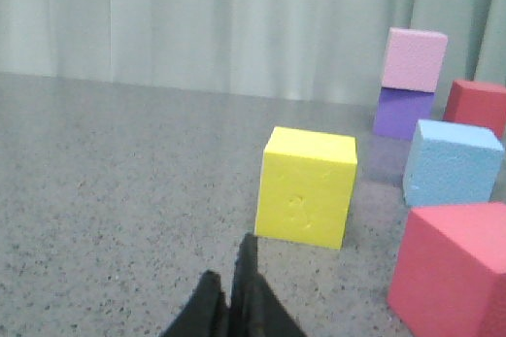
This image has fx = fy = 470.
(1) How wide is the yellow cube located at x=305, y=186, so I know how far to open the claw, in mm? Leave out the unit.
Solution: 60
